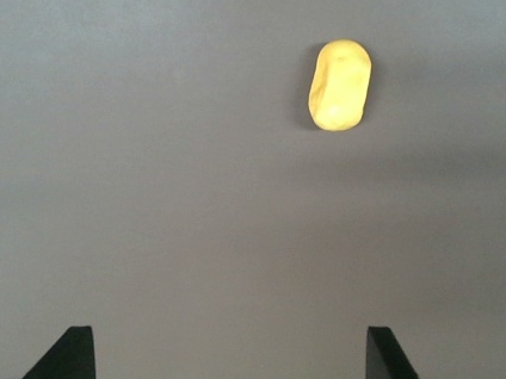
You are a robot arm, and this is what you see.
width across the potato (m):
0.057
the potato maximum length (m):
0.091
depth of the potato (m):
0.456
